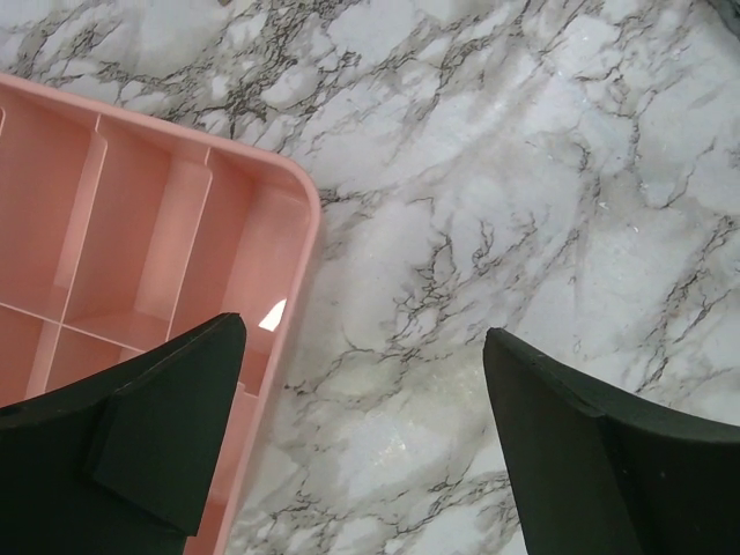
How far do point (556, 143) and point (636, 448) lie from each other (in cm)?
26.0

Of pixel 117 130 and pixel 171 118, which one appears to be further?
pixel 171 118

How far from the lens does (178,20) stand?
29.9 cm

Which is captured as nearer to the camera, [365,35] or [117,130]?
[117,130]

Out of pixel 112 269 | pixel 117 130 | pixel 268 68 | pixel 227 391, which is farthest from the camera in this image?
pixel 268 68

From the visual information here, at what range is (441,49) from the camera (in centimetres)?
28.9

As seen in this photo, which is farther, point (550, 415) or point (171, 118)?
point (171, 118)

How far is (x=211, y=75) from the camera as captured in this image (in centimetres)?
29.9

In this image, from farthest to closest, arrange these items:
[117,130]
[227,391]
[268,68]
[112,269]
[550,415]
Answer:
[268,68] > [112,269] > [117,130] > [227,391] > [550,415]

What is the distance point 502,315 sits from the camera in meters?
0.296

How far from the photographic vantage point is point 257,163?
23.0 cm

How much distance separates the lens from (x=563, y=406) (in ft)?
0.299

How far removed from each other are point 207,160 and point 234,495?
0.168 metres

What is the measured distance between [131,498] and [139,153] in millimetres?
229

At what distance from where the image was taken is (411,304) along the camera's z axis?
0.299 meters

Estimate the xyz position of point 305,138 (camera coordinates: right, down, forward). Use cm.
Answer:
(-4.4, -9.5, 29.8)

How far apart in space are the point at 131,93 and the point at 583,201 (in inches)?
12.15

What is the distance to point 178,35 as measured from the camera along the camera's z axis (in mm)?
299

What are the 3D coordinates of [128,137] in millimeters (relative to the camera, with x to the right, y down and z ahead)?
(-135, -81, 249)

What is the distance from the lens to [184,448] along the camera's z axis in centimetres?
11.0

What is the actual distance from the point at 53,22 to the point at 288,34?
162mm

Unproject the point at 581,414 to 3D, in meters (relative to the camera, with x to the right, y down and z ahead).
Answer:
(0.039, 0.024, 0.084)
